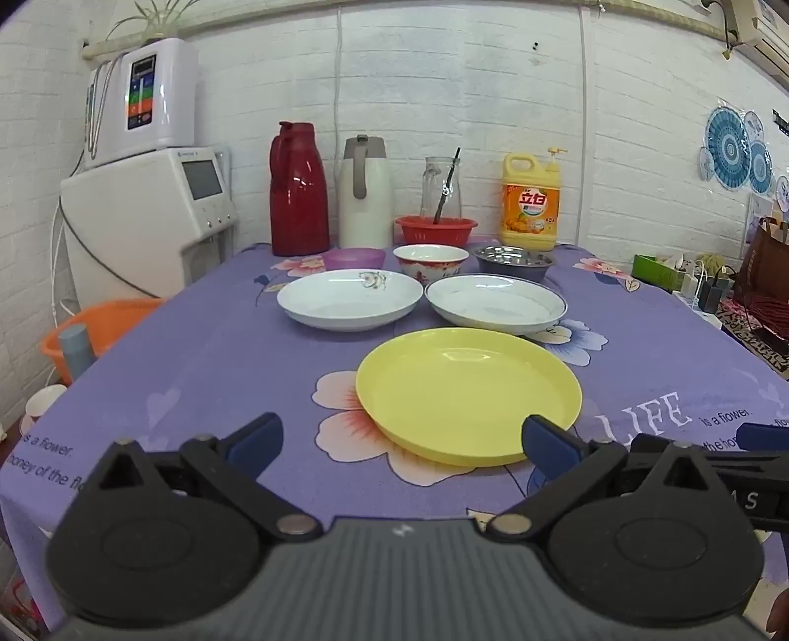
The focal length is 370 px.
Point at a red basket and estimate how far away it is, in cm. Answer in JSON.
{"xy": [417, 230], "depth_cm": 76.4}
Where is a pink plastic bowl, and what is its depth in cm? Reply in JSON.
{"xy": [360, 257], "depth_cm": 59.9}
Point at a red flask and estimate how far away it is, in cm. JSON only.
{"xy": [297, 194], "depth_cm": 73.1}
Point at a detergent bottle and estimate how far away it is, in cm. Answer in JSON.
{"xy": [530, 185], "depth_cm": 79.2}
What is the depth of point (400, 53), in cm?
74.4
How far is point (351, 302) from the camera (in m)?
0.482
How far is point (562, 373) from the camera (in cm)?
30.1
